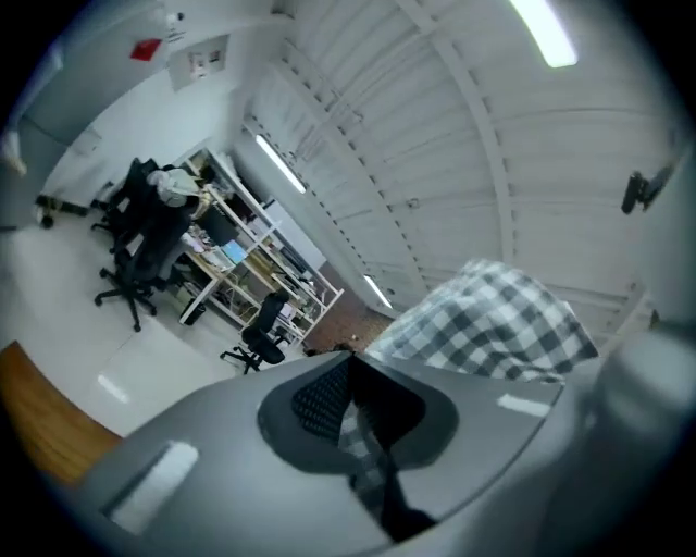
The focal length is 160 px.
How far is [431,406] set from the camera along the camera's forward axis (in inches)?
2.46

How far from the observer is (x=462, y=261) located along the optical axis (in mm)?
2635
